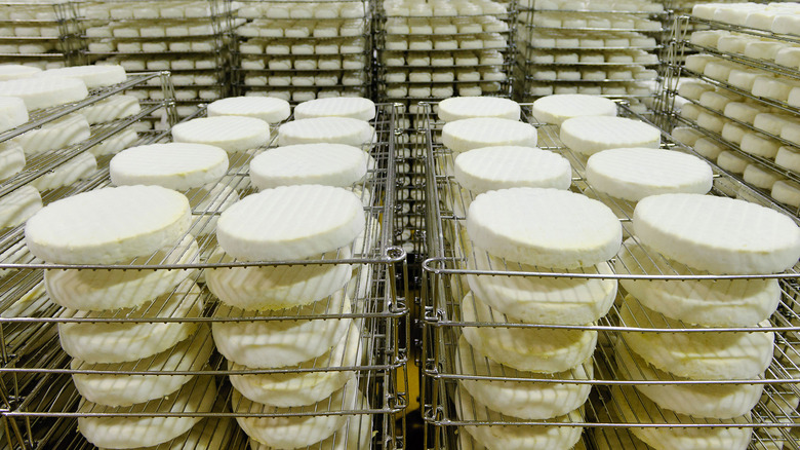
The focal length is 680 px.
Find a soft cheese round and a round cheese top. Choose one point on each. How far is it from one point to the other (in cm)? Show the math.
Soft cheese round: pixel (109, 225), depth ≈ 58.1 cm
Round cheese top: pixel (545, 227), depth ≈ 58.0 cm
Offset across the image ≈ 37.5 cm
Depth offset = 58.1 − 58.0 = 0.1 cm
Distance = √(offset across the image² + depth offset²) = √(37.5² + 0.1²) = 37.5 cm
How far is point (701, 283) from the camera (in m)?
0.57
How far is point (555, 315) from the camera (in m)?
0.56
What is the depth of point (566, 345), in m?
0.58
